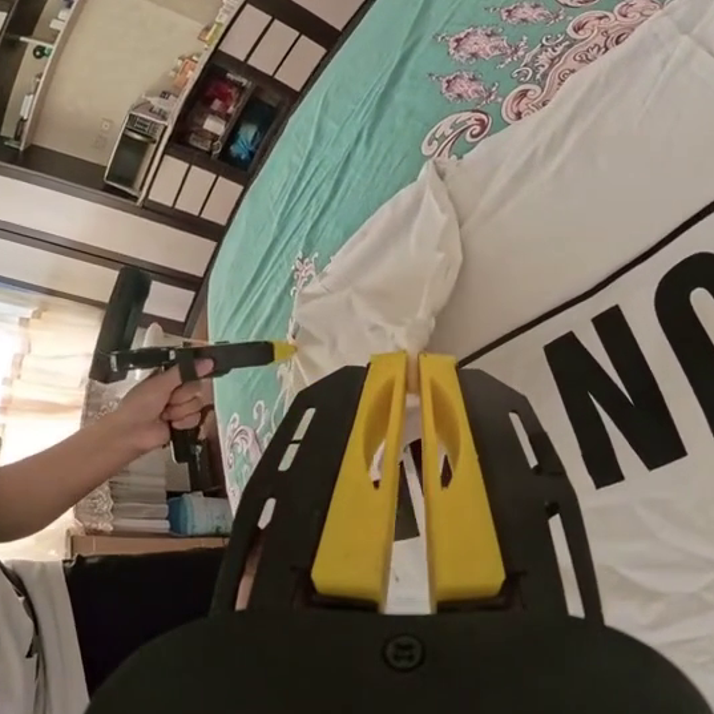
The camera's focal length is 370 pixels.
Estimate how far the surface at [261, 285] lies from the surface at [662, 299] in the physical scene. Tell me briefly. About 0.531 m.
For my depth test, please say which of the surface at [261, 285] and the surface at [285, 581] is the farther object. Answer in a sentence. The surface at [261, 285] is the more distant one.
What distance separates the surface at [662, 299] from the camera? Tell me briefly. About 0.145 m.
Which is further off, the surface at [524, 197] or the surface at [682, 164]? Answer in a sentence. The surface at [524, 197] is further.
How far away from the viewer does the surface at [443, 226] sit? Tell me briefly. Roughly 0.256 m from the viewpoint.
